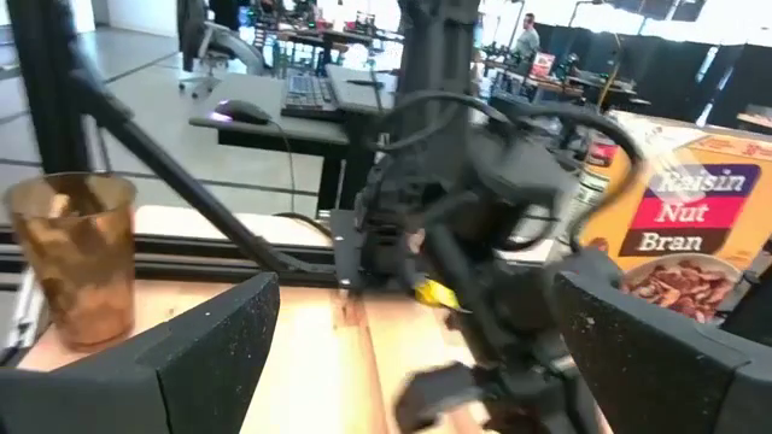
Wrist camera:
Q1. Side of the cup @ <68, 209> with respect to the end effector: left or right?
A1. Left.

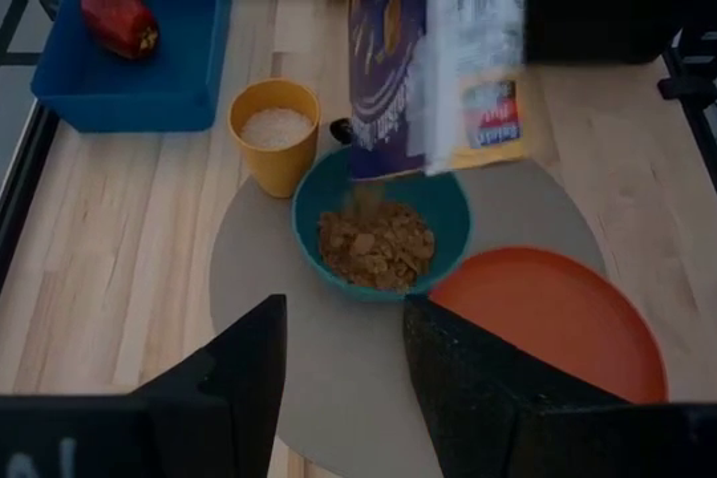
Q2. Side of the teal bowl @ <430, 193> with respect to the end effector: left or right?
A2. Right.

